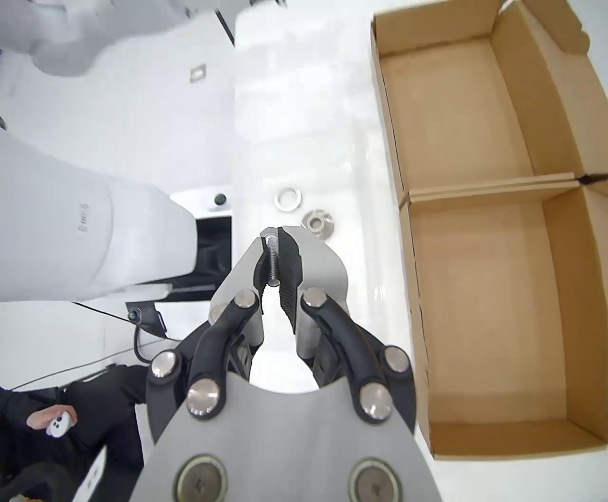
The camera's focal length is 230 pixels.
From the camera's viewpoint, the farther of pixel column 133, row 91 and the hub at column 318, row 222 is pixel column 133, row 91.
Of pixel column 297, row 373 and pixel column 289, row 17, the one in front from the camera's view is pixel column 297, row 373.
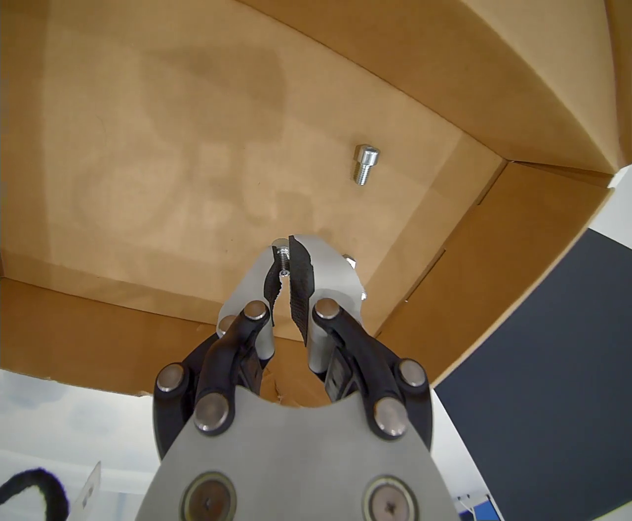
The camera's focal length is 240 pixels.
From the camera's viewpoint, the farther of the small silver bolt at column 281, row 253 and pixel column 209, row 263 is pixel column 209, row 263.
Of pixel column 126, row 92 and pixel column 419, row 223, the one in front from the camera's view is pixel column 126, row 92.
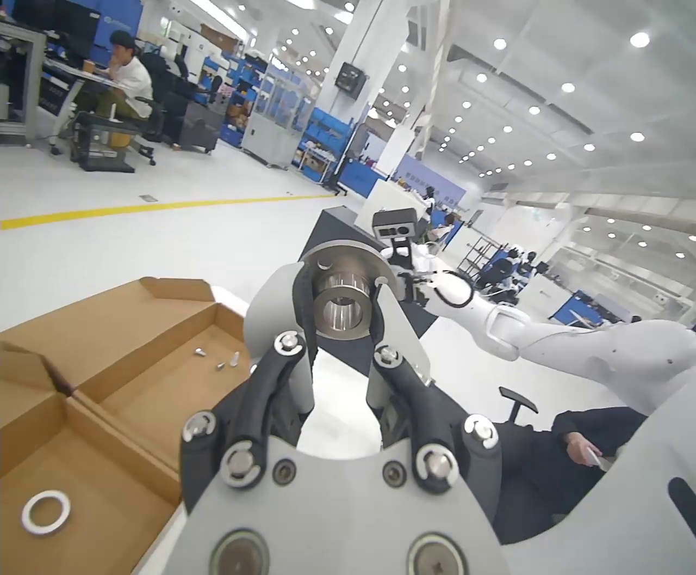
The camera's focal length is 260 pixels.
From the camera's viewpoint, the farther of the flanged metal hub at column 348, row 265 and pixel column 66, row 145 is pixel column 66, row 145.
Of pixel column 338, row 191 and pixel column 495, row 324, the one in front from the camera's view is pixel column 495, row 324.
